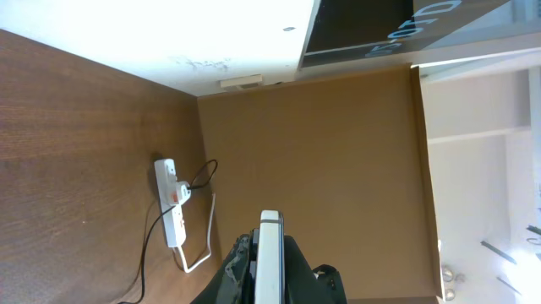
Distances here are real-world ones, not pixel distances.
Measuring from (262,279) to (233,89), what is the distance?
0.886 m

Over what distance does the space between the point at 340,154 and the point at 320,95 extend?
0.218 m

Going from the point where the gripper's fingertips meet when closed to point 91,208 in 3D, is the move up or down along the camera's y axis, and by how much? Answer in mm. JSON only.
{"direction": "down", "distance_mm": 50}

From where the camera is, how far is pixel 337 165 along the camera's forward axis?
98.0 cm

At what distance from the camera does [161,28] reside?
14.19 inches

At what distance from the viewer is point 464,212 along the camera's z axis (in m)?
2.574

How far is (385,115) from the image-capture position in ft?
3.131

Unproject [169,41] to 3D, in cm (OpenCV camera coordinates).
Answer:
(-15.2, -16.6, 40.8)

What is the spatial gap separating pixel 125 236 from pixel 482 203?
3.068 meters

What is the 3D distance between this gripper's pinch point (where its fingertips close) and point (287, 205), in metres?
0.929

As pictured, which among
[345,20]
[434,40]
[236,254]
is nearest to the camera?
[236,254]

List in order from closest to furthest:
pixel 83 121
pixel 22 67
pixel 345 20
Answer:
pixel 22 67 < pixel 83 121 < pixel 345 20

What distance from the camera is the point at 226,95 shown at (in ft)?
3.293

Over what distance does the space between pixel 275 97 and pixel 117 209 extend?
65.7cm

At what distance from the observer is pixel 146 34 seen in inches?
14.64

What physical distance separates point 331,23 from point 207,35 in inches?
13.07

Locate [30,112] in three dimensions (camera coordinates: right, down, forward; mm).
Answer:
(-292, -48, 329)

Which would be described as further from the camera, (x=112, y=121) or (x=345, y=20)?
(x=345, y=20)

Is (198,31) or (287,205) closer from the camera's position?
(198,31)

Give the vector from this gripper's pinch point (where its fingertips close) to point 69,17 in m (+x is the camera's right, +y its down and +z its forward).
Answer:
(-0.223, -0.184, 0.207)

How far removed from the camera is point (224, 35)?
1.361ft

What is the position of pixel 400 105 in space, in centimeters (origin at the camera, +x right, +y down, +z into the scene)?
(44.8, -16.5, 94.8)

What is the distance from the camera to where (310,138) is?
3.222ft

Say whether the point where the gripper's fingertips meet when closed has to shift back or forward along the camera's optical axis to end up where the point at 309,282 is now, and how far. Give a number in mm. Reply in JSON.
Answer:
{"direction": "back", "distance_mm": 33}

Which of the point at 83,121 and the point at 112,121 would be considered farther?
the point at 112,121

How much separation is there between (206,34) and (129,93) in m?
0.250

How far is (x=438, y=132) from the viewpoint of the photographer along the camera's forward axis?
220.6cm
